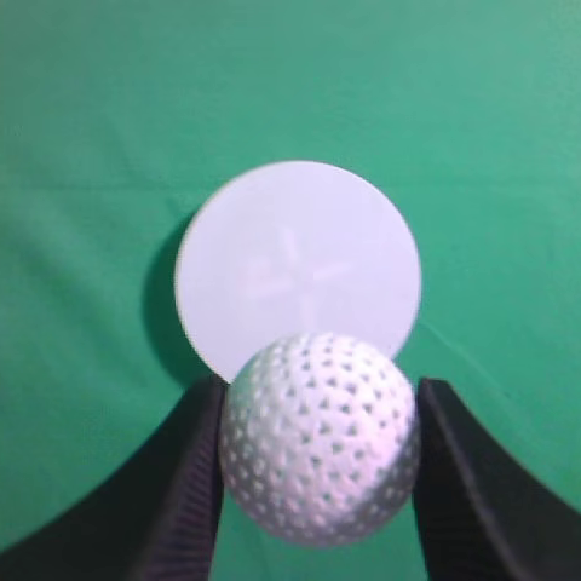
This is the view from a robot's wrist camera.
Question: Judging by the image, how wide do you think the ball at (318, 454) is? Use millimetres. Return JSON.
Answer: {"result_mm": 34}

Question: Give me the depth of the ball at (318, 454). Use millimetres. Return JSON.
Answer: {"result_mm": 98}

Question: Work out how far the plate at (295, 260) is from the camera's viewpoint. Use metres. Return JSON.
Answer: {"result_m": 0.295}

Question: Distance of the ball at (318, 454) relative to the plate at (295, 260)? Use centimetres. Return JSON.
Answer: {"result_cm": 20.0}

